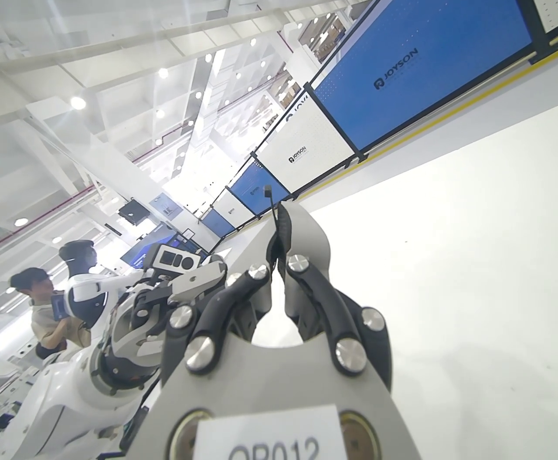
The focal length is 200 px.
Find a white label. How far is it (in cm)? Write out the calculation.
Location: (308, 433)
Edges: (196, 432), (341, 432)
Size in pixels = 341 - 196 = 145 px
Physical size: about 3.3 cm
Distance from the camera = focal length * physical size / size in pixels = 200 * 3.3 / 145 = 4.6 cm
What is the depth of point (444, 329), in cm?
20.3
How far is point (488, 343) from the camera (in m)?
0.17
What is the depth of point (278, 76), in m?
5.37
